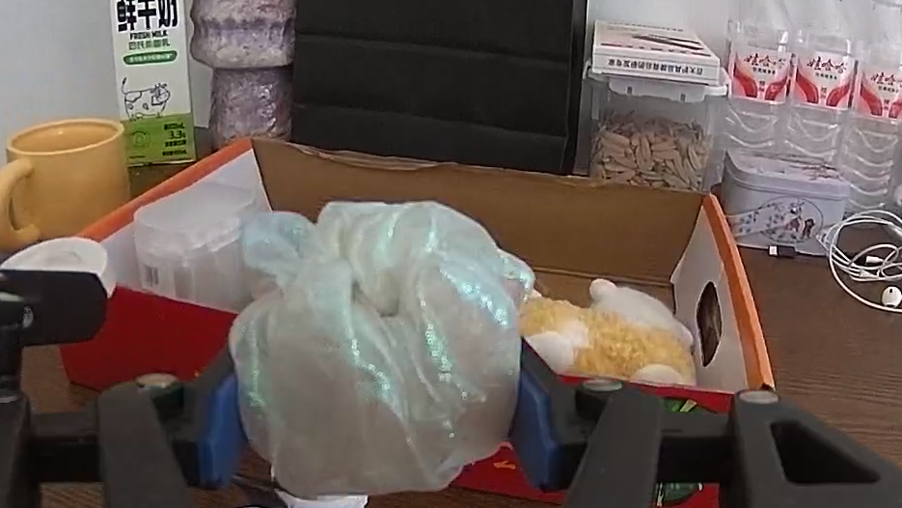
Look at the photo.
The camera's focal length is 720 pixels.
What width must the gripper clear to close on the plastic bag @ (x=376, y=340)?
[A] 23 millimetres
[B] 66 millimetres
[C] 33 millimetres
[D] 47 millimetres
[D]
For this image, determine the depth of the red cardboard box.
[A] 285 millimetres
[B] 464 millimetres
[B]
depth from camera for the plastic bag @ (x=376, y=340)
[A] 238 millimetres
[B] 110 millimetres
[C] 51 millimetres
[B]
